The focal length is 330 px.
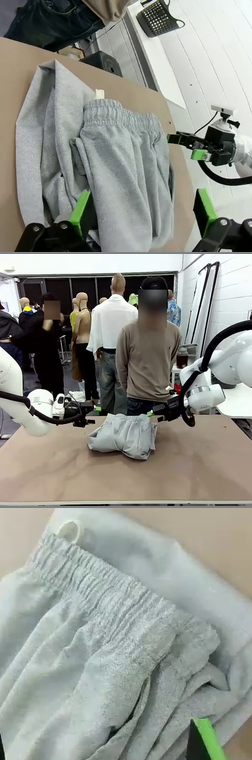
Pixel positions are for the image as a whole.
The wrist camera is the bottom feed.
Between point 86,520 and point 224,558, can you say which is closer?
point 224,558

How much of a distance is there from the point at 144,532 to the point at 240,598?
4.65 inches

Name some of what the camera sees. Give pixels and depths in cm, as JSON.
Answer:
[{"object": "gathered waistband", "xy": [122, 603], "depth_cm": 25.4}]

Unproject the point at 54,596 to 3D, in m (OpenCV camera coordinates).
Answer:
(-0.066, -0.035, 0.303)

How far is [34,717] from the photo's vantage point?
0.27m

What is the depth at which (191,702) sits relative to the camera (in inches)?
8.55

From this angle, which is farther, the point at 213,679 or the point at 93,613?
the point at 93,613

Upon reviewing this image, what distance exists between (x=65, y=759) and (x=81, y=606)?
0.415ft

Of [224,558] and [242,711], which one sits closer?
[242,711]

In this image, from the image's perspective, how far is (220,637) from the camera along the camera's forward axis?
23.4 centimetres

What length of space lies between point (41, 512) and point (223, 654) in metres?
0.36

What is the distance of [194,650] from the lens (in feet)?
0.72

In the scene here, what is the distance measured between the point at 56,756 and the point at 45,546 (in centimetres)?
19.9

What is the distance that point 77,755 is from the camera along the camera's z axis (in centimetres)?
21.9

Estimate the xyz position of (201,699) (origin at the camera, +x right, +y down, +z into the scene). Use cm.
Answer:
(5.1, 4.3, 21.6)

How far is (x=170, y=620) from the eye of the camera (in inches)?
8.88

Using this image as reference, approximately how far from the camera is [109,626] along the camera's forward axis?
0.834 ft

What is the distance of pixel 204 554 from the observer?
26.8cm
